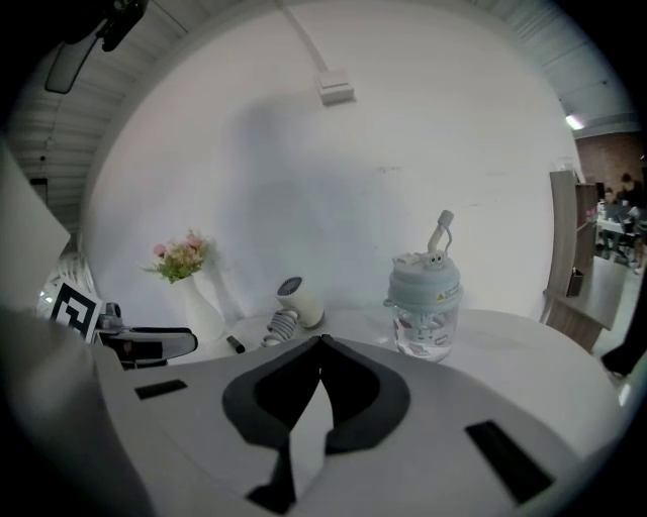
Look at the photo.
How far does the camera sit from the hair dryer at pixel (x=293, y=303)? (in centimeters) Round it. Return JSON.
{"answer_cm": 29}
What distance separates the hair dryer at pixel (x=293, y=303) from the spot at pixel (x=336, y=151)? (in centimeters) Round it. Return JSON.
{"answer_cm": 37}
distance from the spot at pixel (x=343, y=259) to the spot at pixel (x=263, y=156)? (in centimeters) Round it. Return JSON.
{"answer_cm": 35}
Quick one: depth of the spot at pixel (x=259, y=187)? (in centimeters) Round it. Return JSON.
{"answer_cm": 37}
